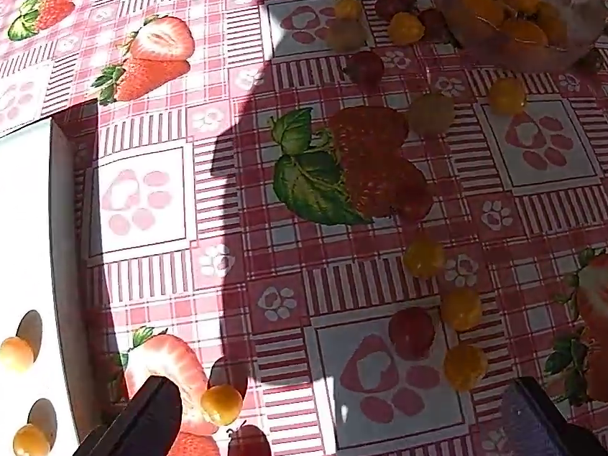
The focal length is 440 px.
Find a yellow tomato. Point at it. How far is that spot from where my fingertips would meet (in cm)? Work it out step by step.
Where the fingertips would meet: at (340, 373), depth: about 13.1 cm
Yellow tomato: at (463, 365), depth: about 20.0 cm
Forward = object depth - fingertip depth = 20.0 - 13.1 = 6.9 cm
Right of the fingertips: about 5.8 cm
Down from the fingertips: about 1.6 cm
Straight-line distance = sqrt(forward^2 + right^2 + down^2) = sqrt(6.9^2 + 5.8^2 + 1.6^2) = 9.2 cm
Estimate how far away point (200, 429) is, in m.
0.204
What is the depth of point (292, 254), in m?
0.234
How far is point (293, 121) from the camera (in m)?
0.260
